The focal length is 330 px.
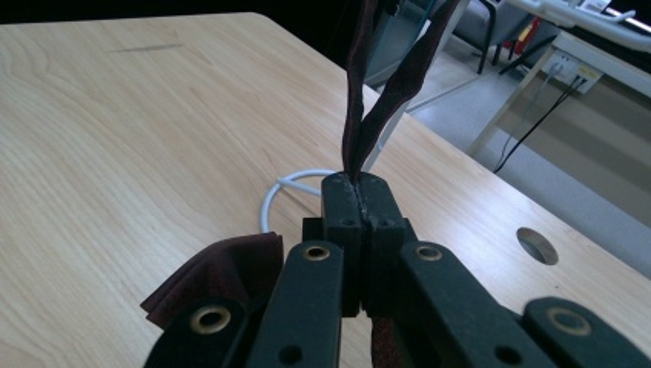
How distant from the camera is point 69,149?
0.258m

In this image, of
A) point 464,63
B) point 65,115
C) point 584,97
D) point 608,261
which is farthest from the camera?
point 464,63

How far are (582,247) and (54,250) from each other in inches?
19.60

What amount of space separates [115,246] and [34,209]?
0.059 meters

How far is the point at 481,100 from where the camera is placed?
247.2 cm

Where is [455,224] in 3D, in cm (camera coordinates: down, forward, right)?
(4.2, 34.0, 13.3)

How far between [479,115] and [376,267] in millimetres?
2472

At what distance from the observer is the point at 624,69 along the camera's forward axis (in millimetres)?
1085

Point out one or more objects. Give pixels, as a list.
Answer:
- bow (218, 279)

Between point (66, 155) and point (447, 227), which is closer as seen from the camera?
point (66, 155)

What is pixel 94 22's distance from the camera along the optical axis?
0.395 m

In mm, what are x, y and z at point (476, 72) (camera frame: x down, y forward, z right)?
(-971, 2905, 1328)

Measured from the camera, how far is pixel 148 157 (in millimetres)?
277

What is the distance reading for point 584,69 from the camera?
1.154m

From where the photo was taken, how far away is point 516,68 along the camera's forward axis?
11.007 feet

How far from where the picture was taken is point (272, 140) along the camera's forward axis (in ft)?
1.126

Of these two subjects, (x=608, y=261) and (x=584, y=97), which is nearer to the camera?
(x=608, y=261)

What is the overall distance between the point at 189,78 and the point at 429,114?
6.120ft
